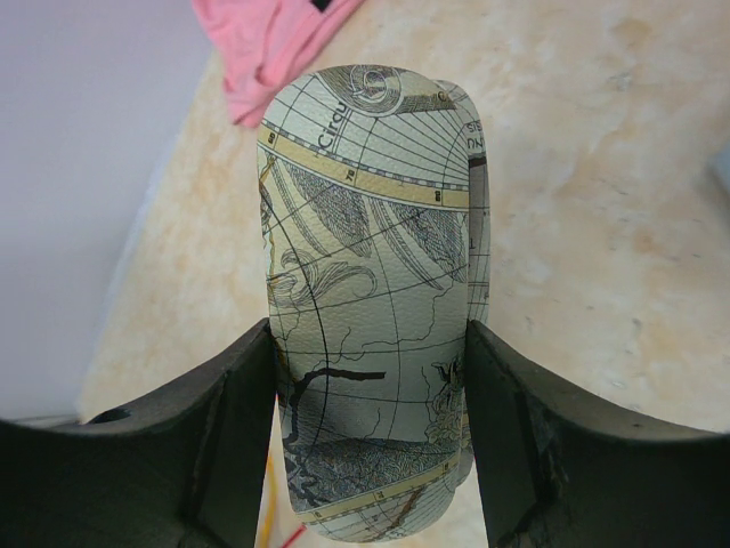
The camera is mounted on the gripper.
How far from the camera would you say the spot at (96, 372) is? approximately 0.633 m
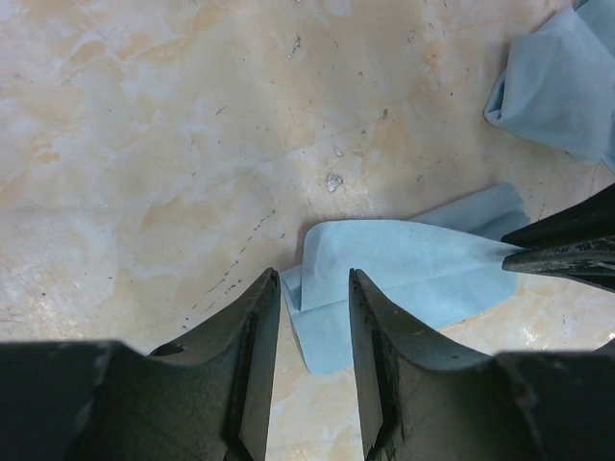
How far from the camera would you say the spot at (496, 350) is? approximately 0.222 m
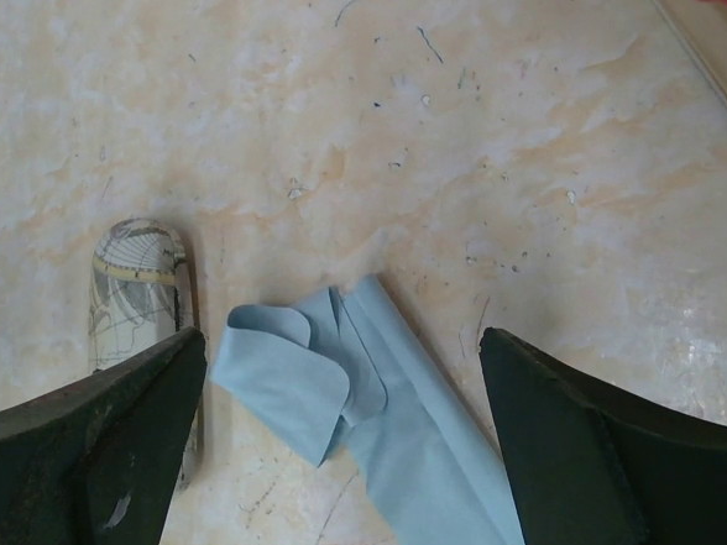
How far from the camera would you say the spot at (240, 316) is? approximately 0.248 m
